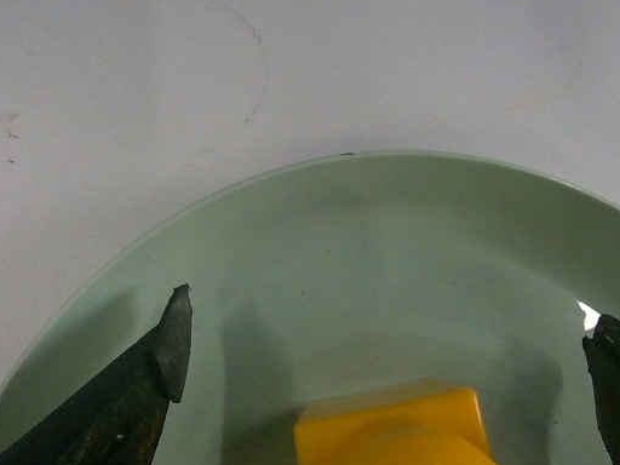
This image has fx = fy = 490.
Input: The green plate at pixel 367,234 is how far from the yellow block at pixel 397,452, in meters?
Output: 0.054 m
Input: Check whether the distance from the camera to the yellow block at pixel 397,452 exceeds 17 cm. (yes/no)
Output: No
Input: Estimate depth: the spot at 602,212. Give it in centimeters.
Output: 10.3 cm
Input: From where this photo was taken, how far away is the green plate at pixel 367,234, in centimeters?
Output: 11.8 cm
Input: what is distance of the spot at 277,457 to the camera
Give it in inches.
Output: 4.3 in
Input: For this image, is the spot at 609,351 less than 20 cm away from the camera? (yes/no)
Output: Yes
